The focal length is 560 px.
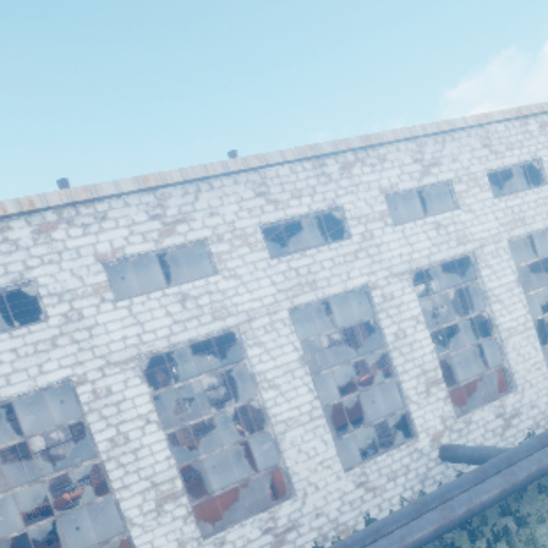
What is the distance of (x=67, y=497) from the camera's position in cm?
2572

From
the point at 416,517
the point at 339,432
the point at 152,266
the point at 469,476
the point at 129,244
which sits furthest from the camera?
the point at 339,432

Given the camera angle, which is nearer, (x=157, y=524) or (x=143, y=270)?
(x=157, y=524)

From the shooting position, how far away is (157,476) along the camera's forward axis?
14.0 metres

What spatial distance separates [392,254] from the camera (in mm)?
18191

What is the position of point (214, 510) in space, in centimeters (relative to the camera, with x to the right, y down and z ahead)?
(-190, 751, 1700)

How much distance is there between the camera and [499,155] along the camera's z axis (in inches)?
821

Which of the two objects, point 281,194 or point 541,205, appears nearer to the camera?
point 281,194

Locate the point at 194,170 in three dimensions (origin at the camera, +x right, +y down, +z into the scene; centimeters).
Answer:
(-209, -265, 1621)

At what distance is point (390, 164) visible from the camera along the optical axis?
62.3ft

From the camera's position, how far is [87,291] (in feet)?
47.9

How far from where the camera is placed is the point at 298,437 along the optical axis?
51.1ft

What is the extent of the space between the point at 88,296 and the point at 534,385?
1499 centimetres

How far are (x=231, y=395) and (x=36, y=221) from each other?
21293 mm

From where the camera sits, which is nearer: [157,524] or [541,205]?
[157,524]

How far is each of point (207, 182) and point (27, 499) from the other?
71.2 feet

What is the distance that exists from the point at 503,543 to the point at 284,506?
5893mm

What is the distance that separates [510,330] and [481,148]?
21.3 feet

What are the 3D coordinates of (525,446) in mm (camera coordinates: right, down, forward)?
(6858, 4686, 14327)

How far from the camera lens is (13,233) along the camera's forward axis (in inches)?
566

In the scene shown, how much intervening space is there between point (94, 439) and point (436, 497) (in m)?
8.63

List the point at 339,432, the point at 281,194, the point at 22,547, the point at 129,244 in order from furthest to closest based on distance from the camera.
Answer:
the point at 339,432
the point at 22,547
the point at 281,194
the point at 129,244

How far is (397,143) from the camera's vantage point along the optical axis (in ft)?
63.2
